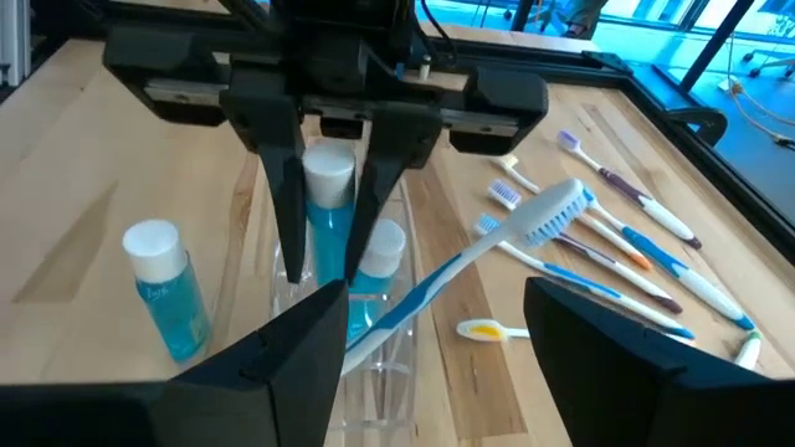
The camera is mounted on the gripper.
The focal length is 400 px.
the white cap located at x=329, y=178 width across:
0.020 m.
